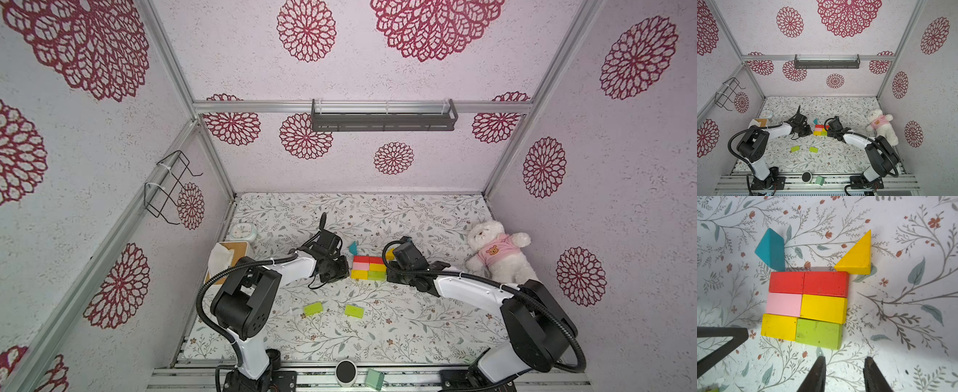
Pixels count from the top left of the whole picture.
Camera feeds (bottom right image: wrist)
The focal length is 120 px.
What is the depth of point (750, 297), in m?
0.211
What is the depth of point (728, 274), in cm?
23.2
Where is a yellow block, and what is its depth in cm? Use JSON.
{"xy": [806, 309], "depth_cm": 16.1}
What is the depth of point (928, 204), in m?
0.146
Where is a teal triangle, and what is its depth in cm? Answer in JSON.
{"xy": [771, 250], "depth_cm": 17.3}
